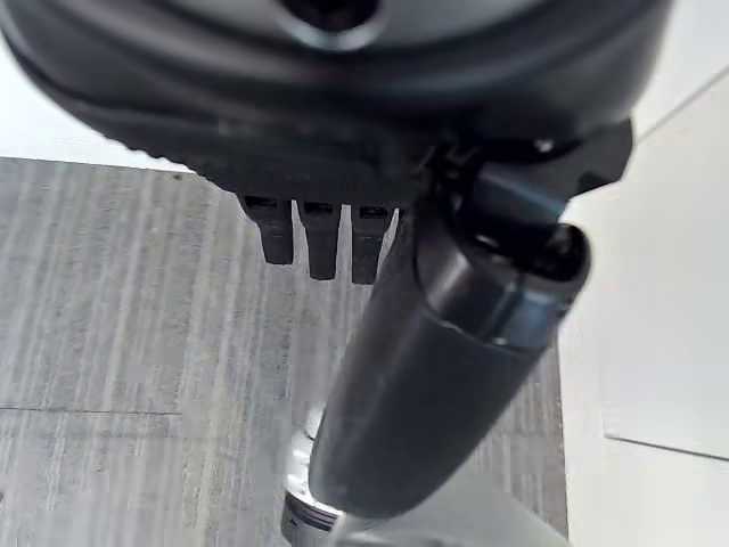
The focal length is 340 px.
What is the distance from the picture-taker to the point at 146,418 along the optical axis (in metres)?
0.520

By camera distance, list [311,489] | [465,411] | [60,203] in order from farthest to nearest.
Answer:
[60,203] > [311,489] > [465,411]

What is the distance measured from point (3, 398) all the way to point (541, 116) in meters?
0.754

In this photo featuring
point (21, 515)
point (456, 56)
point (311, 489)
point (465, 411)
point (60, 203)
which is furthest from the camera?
point (60, 203)

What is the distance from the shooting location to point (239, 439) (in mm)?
530

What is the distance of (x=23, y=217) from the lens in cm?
55.8

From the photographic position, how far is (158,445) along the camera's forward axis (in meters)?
0.516

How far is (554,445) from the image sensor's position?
0.579m

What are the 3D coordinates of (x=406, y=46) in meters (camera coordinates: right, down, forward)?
(0.003, -0.031, 0.045)

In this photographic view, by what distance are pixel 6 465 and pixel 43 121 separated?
508mm

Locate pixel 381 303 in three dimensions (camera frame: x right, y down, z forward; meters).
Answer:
(0.000, 0.003, 0.068)

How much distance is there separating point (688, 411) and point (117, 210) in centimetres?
85.3

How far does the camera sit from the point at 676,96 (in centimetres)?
40.1

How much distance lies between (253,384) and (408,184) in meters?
0.552

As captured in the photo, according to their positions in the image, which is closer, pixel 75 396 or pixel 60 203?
pixel 75 396

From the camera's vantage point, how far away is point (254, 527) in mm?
509

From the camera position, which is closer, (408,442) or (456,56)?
(456,56)

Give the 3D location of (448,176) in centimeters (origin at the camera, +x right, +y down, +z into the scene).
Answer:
(1.2, -1.9, 6.0)

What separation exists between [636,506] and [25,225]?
100.3 centimetres

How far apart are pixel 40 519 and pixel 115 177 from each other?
0.529 meters

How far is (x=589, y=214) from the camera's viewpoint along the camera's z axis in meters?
0.576

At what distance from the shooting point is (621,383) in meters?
0.494
